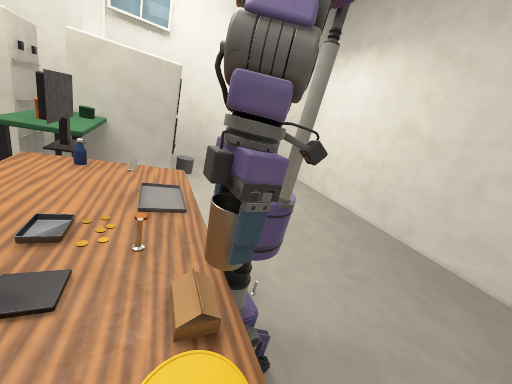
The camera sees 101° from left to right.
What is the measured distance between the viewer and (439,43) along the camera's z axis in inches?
135.97

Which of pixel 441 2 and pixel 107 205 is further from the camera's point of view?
pixel 441 2

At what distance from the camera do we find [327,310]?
181.8 centimetres

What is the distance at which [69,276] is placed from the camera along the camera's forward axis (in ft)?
2.043

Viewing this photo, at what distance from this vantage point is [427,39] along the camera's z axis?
361.2 cm

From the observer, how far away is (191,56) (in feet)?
15.161

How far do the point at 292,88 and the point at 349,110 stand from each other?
5.511 m

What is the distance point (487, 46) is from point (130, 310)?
490.1cm

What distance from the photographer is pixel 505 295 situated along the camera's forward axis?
2635mm

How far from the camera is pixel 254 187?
0.699 feet

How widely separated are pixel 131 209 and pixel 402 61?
5.114 m

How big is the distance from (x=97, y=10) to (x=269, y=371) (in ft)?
14.851

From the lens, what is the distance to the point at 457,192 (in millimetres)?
3114

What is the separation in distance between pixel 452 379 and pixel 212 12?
6.372 meters

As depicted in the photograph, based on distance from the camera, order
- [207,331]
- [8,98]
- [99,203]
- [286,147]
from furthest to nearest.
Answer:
[286,147], [8,98], [99,203], [207,331]

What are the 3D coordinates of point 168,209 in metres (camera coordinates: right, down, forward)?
(-0.464, 0.093, 1.118)

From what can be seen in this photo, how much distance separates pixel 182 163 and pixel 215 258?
4.197 m

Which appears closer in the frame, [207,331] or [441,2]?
[207,331]

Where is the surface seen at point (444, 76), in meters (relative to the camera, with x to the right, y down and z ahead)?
(3.004, -1.841, 3.360)

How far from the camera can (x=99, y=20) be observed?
294.1 cm

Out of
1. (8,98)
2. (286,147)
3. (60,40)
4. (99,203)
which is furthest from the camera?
(286,147)

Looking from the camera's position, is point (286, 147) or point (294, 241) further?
point (286, 147)

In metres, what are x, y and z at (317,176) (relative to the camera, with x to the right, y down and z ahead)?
(1.662, -0.419, 5.696)
